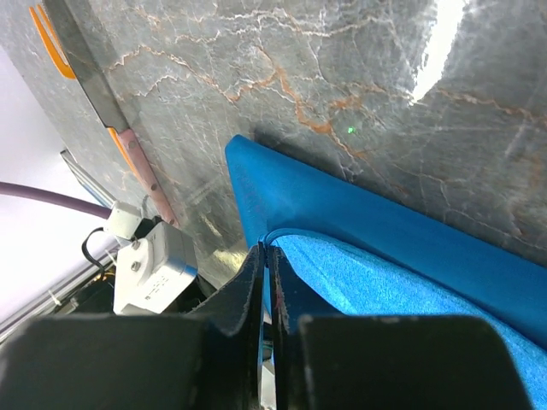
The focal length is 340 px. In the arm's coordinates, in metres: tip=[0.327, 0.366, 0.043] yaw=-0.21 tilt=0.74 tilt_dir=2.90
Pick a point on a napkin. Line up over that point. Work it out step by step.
Napkin: pixel (385, 287)
Where the gripper would land: (292, 229)
Error right in the picture ~ 0.047 m
Error up in the picture ~ 0.000 m
Picture right, in the arm's axes = (cos(yaw), sin(yaw)) = (cos(-0.21), sin(-0.21)) = (0.978, -0.208)
Picture up, in the arm's axes = (-sin(yaw), cos(yaw)) = (0.208, 0.978)
Move = error right * picture right + error up * picture up = 0.047 * (0.978, -0.208) + 0.000 * (0.208, 0.978) = (0.046, -0.010) m
Target = tip + move = (0.327, 0.366) + (0.046, -0.010) = (0.373, 0.356) m
Length of the move = sqrt(0.046**2 + (-0.010)**2) = 0.047 m
Lined up already (within 0.02 m)? 0.047 >= 0.02, so no
